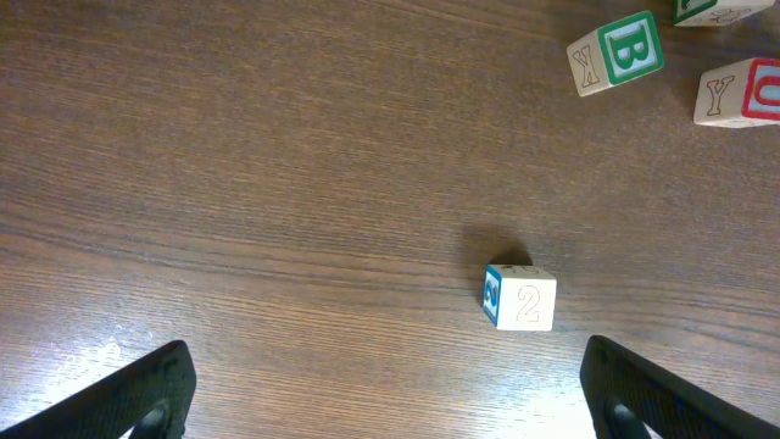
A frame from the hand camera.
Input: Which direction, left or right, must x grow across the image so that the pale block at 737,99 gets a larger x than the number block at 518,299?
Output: right
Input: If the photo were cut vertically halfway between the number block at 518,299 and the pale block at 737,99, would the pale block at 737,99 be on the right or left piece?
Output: right
